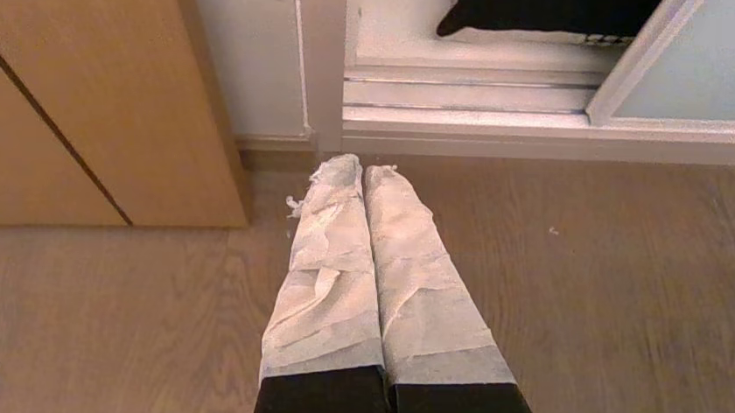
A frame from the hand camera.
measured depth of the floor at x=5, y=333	66.8 cm
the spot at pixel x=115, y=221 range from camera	69.4 cm
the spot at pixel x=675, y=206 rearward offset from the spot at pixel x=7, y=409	18.2 cm
